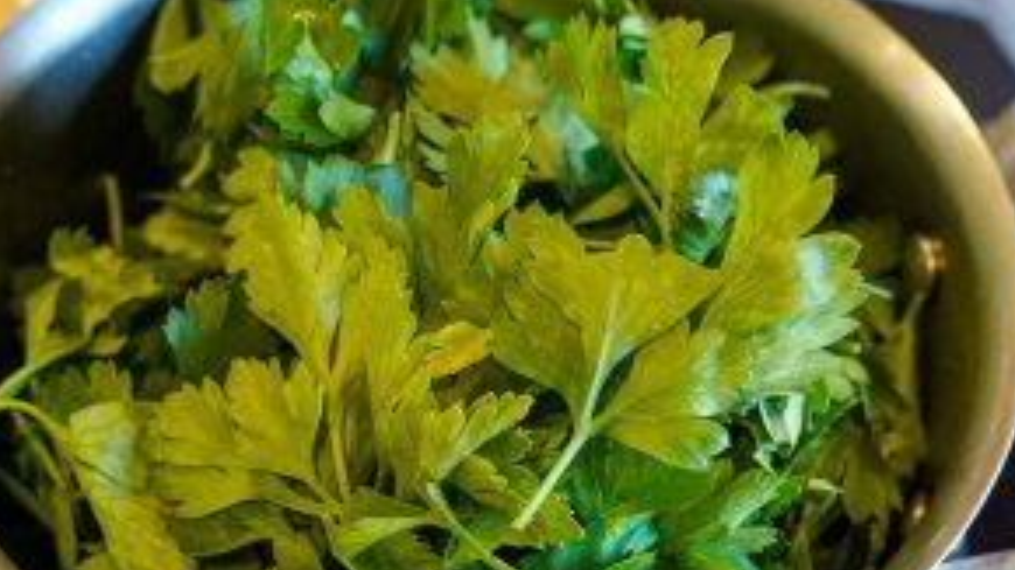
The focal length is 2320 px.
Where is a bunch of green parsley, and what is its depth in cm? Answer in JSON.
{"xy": [460, 340], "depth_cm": 38.2}
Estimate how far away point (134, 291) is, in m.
0.425
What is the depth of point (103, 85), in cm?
46.1
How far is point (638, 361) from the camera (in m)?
0.378
